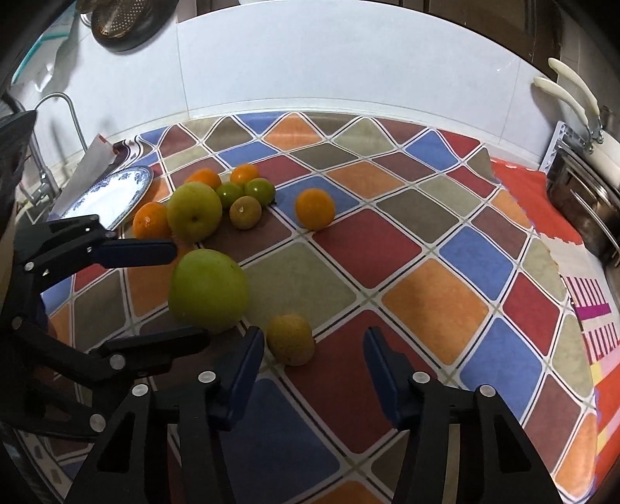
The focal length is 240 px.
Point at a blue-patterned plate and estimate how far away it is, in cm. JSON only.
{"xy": [116, 194], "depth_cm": 25.3}
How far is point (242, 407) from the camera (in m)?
0.074
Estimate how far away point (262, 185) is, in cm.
20.3
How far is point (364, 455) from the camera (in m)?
0.094
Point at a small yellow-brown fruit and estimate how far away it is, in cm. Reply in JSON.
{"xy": [290, 339], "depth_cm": 11.8}
